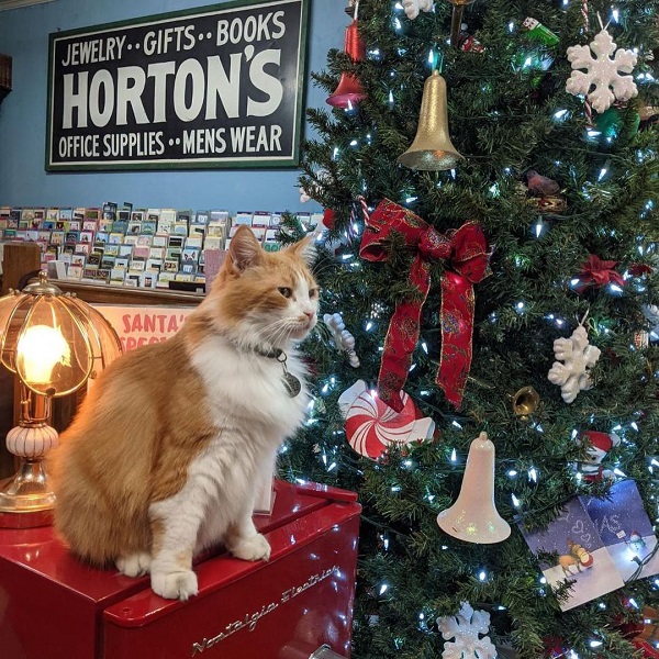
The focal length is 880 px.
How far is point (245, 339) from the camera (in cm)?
97.1
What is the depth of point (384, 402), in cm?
124.4
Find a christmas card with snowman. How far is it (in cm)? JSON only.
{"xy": [596, 544], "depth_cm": 123.7}
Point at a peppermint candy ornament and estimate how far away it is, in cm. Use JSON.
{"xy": [380, 422], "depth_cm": 126.7}
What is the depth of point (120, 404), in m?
0.951
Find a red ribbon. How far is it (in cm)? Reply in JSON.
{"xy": [408, 311], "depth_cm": 121.3}
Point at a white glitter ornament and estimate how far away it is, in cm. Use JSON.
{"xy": [602, 71], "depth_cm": 115.1}
